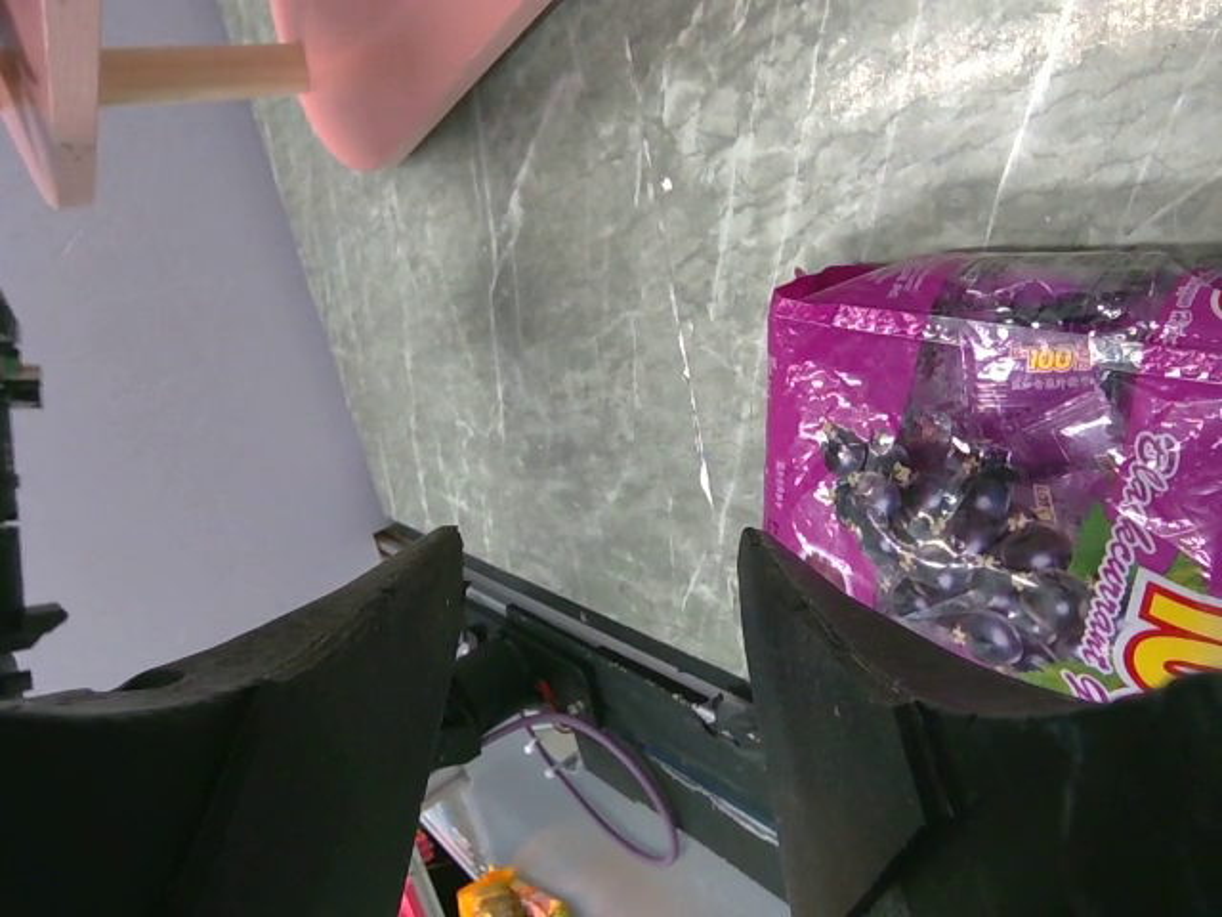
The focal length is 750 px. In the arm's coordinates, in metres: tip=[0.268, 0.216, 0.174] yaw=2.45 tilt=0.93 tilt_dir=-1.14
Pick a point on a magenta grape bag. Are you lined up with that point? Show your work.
Magenta grape bag: at (995, 421)
Where the gripper would land if lowered vertically: (879, 410)
Error right in the image: about 0.028 m
Error up in the image: about 0.006 m
Image right, in the arm's axes = (cos(yaw), sin(yaw)) = (cos(2.45), sin(2.45)) = (-0.770, 0.638)
Image up, in the arm's axes = (-sin(yaw), cos(yaw)) = (-0.638, -0.770)
Move = error right * image right + error up * image up = 0.028 * (-0.770, 0.638) + 0.006 * (-0.638, -0.770) = (-0.025, 0.013) m
New position = tip + move = (0.268, 0.216) + (-0.025, 0.013) = (0.243, 0.229) m
Distance to move = sqrt((-0.025)^2 + 0.013^2) = 0.028 m
Lined up (within 0.02 m)? 0.028 >= 0.02, so no
